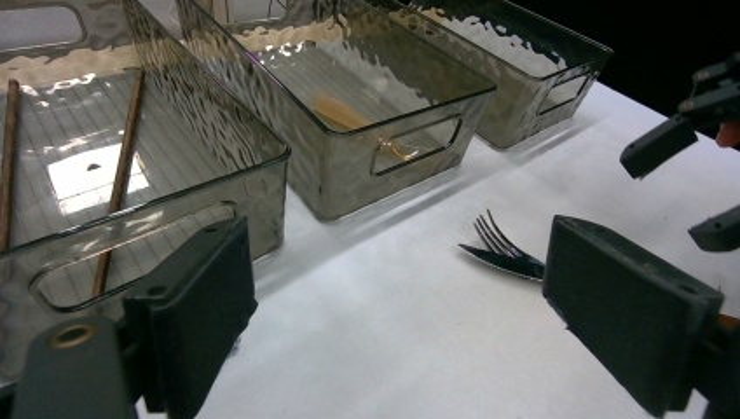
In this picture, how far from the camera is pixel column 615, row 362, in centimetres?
7.7 centimetres

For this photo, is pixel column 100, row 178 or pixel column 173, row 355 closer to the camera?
pixel column 173, row 355

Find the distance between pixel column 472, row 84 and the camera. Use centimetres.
29.7 centimetres

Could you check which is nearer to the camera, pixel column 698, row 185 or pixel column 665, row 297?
pixel column 665, row 297

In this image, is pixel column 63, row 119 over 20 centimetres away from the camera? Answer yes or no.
yes

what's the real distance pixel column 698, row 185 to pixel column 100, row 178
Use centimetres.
53.4 centimetres

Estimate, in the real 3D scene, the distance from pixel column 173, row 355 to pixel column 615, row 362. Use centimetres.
8.5 centimetres

